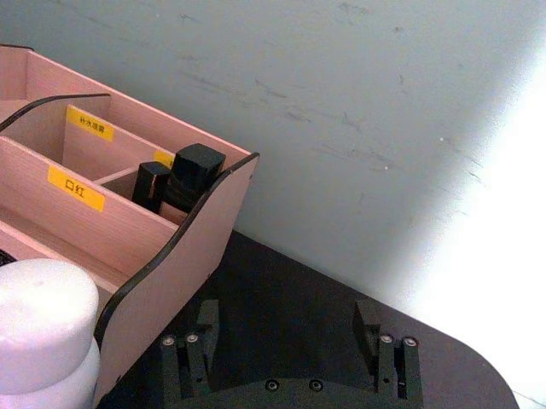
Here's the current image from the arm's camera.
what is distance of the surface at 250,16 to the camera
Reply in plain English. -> 14.2 inches from the camera.
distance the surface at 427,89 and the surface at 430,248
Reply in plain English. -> Best guess: 7.1 inches.
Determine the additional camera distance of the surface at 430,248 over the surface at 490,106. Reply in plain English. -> 2.6 inches, approximately.
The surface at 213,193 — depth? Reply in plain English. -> 9.4 inches from the camera.
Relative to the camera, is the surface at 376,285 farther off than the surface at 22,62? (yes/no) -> yes
